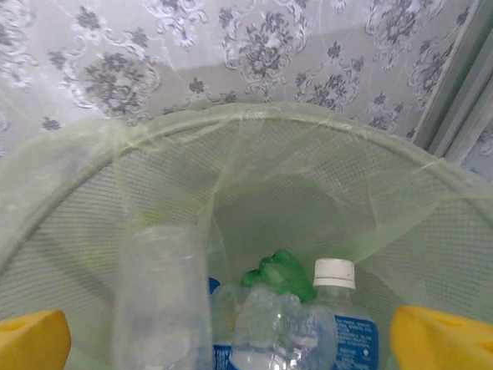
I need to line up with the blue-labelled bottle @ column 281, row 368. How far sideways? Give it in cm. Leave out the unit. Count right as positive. 3
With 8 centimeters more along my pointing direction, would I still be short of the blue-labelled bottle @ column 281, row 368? no
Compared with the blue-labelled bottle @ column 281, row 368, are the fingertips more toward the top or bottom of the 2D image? top
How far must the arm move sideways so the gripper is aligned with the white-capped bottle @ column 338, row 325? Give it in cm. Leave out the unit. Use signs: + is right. 7
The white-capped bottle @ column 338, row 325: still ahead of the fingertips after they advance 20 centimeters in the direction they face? no
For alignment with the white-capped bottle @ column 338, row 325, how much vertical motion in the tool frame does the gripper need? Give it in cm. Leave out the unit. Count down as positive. 10
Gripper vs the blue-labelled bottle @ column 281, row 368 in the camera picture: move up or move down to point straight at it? down
